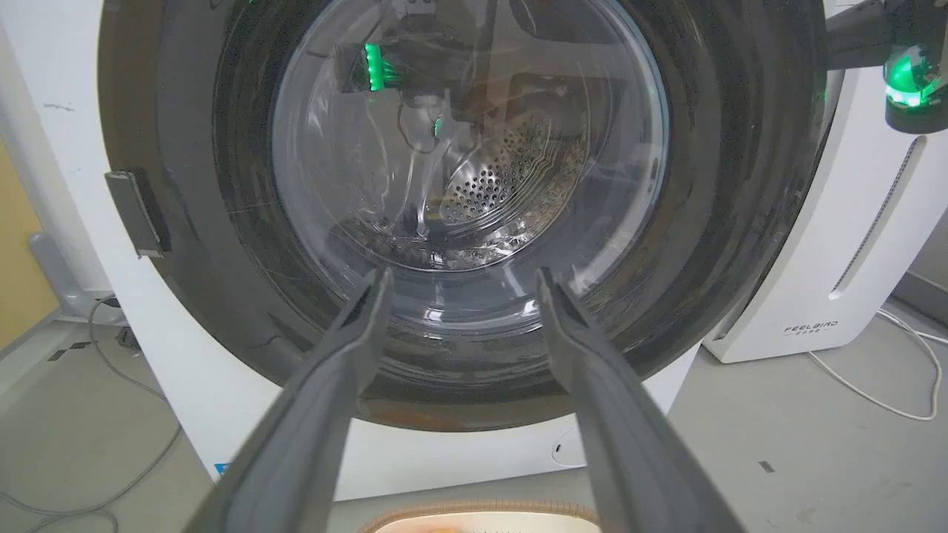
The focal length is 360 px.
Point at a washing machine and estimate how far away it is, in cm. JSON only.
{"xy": [423, 172], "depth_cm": 33.1}
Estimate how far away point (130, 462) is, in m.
0.549
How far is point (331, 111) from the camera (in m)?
0.276
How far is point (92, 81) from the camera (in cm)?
22.3
